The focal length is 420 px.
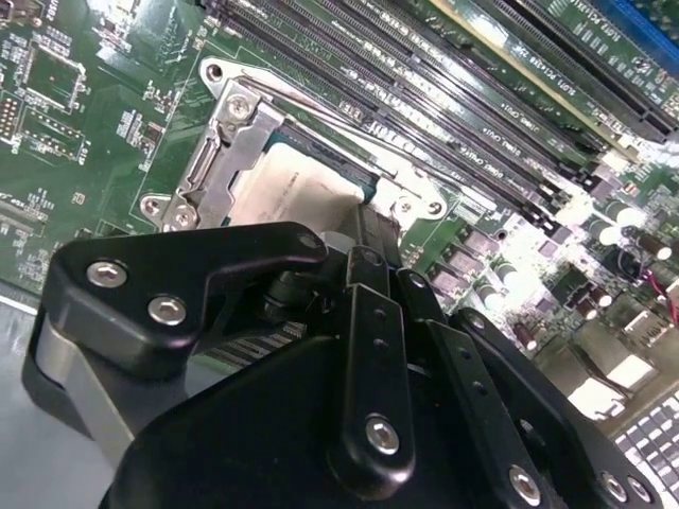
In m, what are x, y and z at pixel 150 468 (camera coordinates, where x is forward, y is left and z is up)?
(0.052, 0.024, -0.027)

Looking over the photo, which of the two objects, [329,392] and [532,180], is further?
[532,180]

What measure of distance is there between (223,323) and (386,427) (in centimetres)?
5.1

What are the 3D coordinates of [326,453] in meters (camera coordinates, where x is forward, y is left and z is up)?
(0.065, 0.002, -0.032)

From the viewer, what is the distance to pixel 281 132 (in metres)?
0.148

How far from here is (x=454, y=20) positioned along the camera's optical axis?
137 millimetres

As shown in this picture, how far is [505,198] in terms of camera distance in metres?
0.167

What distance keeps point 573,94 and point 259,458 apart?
0.516 ft

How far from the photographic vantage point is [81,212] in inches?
6.41

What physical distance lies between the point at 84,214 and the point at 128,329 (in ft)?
0.394

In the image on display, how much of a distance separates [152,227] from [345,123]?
0.282ft

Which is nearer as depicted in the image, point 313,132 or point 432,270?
point 313,132

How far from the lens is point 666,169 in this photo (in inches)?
6.50

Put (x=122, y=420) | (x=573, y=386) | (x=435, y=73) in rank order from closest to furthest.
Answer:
(x=122, y=420) → (x=435, y=73) → (x=573, y=386)

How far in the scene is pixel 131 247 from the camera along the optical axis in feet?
0.268

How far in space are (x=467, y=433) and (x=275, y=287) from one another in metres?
0.059

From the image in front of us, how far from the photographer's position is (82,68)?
140mm

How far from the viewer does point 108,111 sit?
0.146m

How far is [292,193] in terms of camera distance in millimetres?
155

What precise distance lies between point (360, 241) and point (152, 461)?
102 millimetres

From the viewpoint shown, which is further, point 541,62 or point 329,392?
point 541,62

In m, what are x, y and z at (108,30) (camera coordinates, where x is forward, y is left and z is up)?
(0.135, 0.075, 0.072)

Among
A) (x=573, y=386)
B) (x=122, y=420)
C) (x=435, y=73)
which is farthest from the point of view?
(x=573, y=386)
